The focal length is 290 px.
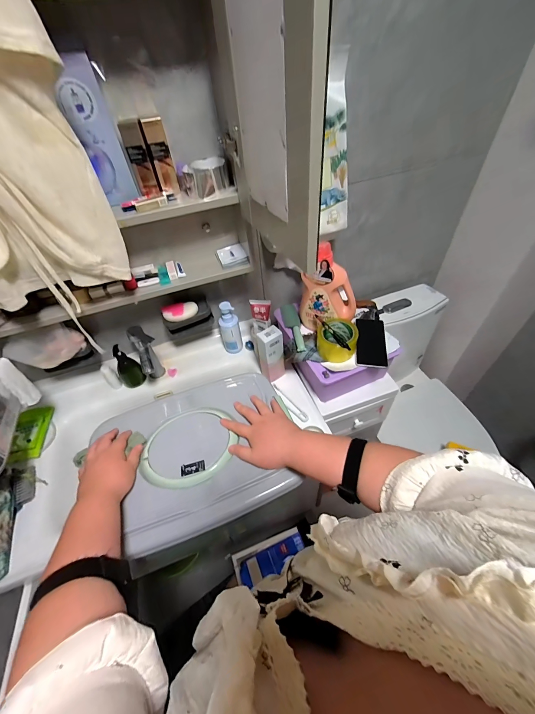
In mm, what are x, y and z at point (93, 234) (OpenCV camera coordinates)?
(-308, -216, 507)

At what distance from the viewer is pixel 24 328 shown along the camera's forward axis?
2.079 feet

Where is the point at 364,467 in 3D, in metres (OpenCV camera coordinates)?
(0.128, 0.147, 0.379)

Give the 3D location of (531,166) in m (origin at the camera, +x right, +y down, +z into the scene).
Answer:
(0.712, -0.513, 0.770)

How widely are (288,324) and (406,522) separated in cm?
63.8

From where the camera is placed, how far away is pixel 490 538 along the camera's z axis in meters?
0.206

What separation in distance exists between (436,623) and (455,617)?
0.014 metres

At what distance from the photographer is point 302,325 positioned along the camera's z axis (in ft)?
2.721

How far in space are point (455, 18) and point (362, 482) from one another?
0.951 meters

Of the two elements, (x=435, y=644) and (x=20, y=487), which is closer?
(x=435, y=644)

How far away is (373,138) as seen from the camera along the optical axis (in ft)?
2.412

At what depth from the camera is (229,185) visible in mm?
610

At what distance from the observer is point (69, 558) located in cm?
30.2

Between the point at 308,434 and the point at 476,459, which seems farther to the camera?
the point at 308,434

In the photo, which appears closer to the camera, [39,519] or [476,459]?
[476,459]

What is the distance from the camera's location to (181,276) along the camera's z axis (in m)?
0.696

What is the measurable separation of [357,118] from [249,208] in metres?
0.357

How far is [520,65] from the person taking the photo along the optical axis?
693mm

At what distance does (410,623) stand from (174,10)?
0.816 meters

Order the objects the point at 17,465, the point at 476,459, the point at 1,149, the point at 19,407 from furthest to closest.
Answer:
the point at 17,465
the point at 19,407
the point at 1,149
the point at 476,459

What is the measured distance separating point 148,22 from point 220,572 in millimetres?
1518

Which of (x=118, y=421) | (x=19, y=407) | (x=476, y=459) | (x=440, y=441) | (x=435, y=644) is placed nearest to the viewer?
(x=435, y=644)

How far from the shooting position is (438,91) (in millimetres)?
709
